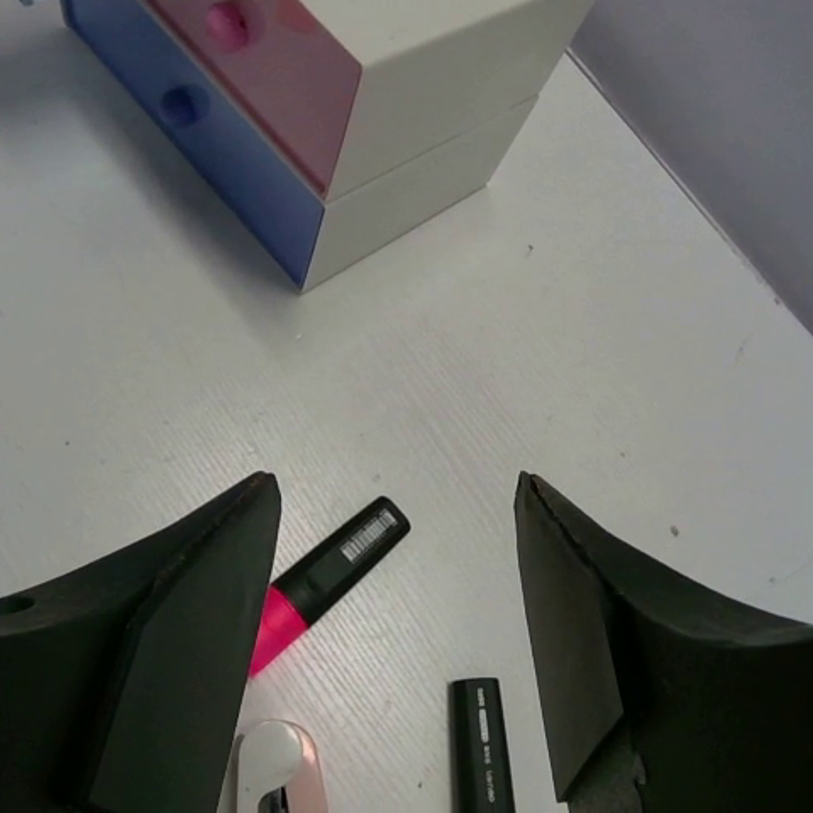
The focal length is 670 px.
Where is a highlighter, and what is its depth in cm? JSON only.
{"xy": [315, 583], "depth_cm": 31.0}
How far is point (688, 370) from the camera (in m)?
0.459
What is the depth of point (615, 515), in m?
0.394
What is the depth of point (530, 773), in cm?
32.1
